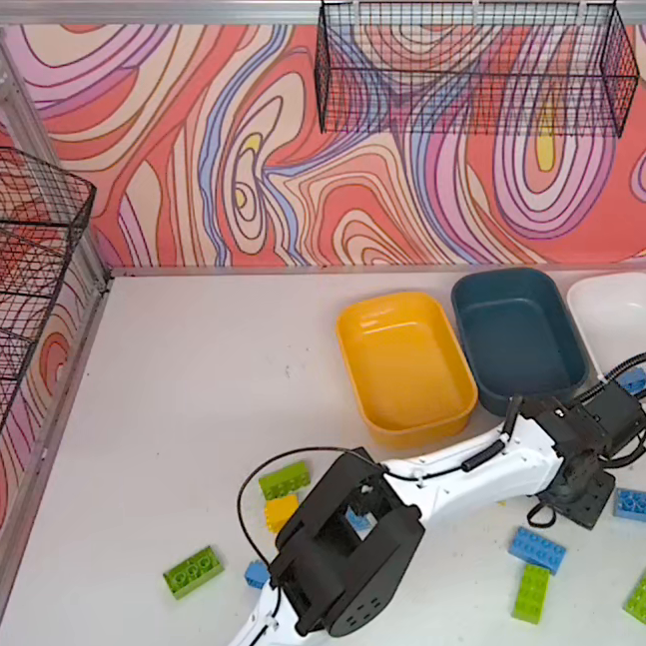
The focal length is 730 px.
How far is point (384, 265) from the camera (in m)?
1.28
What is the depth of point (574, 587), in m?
0.90
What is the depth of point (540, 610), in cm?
86.1
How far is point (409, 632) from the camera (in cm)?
87.3
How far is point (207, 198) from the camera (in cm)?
117.8
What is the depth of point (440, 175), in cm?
115.7
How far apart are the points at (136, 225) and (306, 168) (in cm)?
31.0
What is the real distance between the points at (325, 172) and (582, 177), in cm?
40.8
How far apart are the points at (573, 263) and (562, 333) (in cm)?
24.6
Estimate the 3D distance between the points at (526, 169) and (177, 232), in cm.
58.7
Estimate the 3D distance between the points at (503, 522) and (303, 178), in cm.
60.8
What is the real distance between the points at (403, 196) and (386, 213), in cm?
4.4
